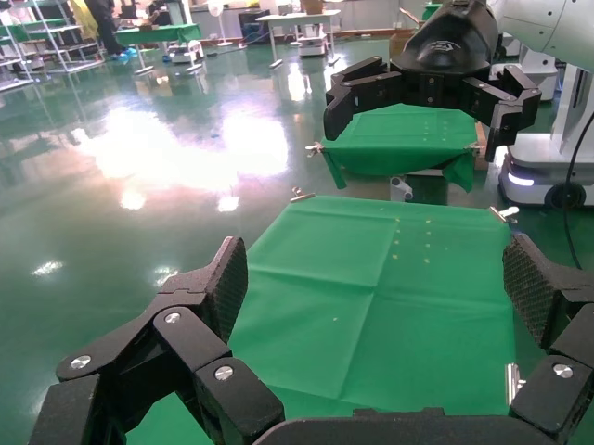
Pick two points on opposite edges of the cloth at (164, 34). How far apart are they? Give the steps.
Real span ≈ 112.6 cm
Edges: (117, 37), (200, 32)
Apparent span = √((200 - 117)² + (37 - 32)²) = 83 px
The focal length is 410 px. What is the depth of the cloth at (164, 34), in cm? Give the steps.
Depth = focal length · real span / apparent span = 410 · 112.6 / 83 = 556.2 cm
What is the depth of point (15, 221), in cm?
246.5
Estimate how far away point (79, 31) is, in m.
6.165
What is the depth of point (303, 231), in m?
1.015
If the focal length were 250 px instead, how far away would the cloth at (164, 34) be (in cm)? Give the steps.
Depth = focal length · real span / apparent span = 250 · 112.6 / 83 = 339.2 cm
